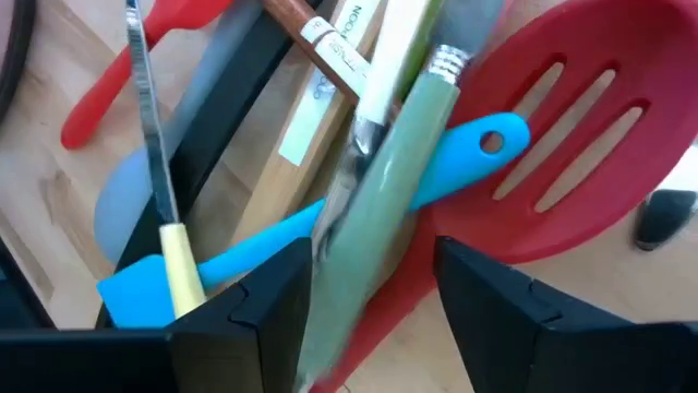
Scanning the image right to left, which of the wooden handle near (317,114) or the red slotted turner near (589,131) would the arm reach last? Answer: The wooden handle.
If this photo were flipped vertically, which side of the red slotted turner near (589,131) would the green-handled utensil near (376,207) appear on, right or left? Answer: Left.
